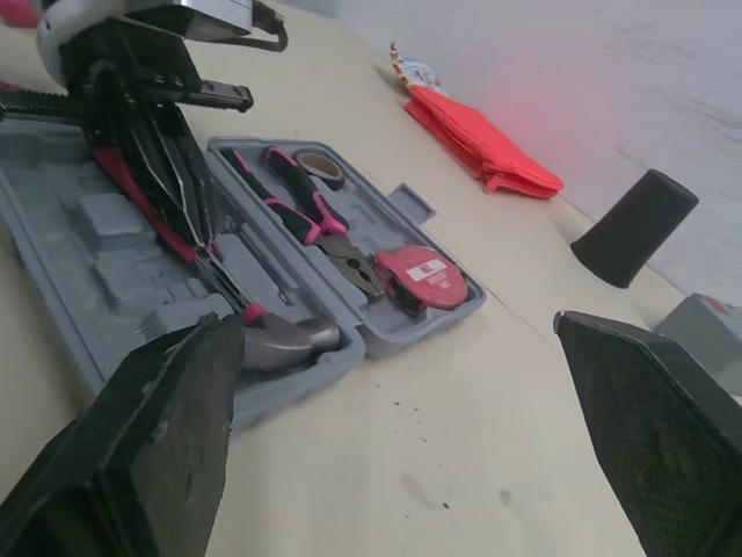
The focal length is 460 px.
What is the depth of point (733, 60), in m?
0.570
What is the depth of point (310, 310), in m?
0.230
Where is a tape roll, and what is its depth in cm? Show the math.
Pixel: (315, 161)
Opposite edges: (298, 149), (343, 182)
Apparent span = sqrt((343 - 298)^2 + (182 - 149)^2) = 56 px
Physical span ≈ 4.6 cm
Depth = focal length * physical span / apparent span = 460 * 4.6 / 56 = 37.8 cm
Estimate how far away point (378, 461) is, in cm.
19.5
